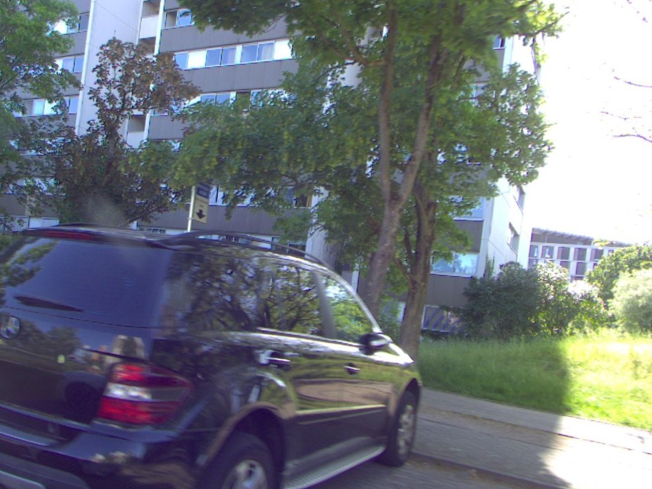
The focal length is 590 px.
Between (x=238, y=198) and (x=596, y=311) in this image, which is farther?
(x=596, y=311)

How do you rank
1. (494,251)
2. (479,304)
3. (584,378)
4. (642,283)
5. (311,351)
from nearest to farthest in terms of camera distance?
(311,351), (584,378), (479,304), (494,251), (642,283)

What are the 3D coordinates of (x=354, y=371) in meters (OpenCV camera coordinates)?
(0.19, 0.88, 4.25)

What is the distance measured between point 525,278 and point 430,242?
20.1 meters

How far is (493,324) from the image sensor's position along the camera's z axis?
3042 centimetres

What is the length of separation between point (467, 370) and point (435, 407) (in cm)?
391

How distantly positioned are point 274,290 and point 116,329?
3.95ft

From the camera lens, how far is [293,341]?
11.5 feet

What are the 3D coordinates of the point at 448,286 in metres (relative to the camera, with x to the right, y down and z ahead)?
(6.43, 2.24, 32.70)

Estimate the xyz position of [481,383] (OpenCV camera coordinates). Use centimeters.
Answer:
(307, 268, 1209)

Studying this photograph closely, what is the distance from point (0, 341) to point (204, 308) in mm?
1043

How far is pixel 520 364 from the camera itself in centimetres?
1471

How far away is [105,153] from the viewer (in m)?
17.6

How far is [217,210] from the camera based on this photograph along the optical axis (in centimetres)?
3751

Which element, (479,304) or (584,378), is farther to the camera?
(479,304)

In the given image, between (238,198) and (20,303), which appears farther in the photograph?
(238,198)

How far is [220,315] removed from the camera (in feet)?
9.87

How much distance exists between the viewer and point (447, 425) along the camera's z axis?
773cm

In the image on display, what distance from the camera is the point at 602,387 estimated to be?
12857 mm

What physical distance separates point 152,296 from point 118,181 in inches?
711

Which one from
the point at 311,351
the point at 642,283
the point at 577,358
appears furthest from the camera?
the point at 642,283

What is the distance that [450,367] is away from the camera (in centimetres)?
1279

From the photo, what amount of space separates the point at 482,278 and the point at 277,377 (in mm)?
29766
